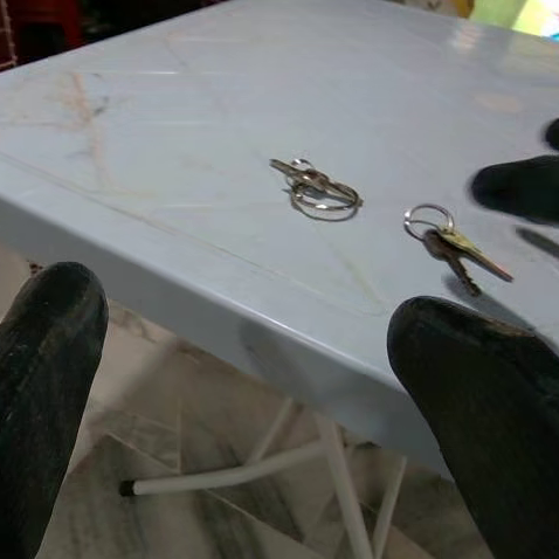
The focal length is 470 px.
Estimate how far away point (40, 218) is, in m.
0.257
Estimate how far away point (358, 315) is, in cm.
21.7
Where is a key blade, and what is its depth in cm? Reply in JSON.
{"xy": [451, 236], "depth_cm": 26.2}
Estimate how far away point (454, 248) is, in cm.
25.8
